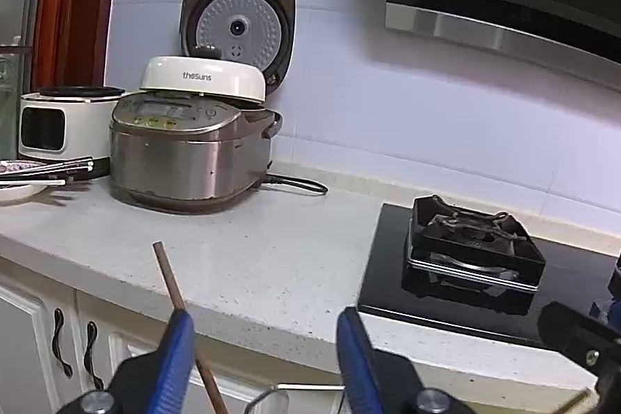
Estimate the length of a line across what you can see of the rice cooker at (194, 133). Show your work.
Physical span ≈ 24.6 cm
Opposite edges: (186, 210), (202, 58)
Apparent span = √((202 - 186)² + (210 - 58)²) = 153 px
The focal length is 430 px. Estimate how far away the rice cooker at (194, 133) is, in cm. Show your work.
Distance = focal length · physical span / apparent span = 430 · 24.6 / 153 = 69.1 cm
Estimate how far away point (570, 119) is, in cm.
76.1
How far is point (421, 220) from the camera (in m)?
0.631
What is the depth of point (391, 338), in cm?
42.2
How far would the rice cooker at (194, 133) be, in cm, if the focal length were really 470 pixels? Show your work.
Distance = focal length · physical span / apparent span = 470 · 24.6 / 153 = 75.6 cm
